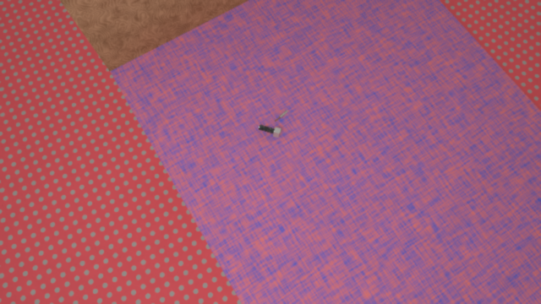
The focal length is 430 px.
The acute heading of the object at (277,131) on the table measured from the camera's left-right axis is 17 deg.
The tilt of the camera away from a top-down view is 19 deg.
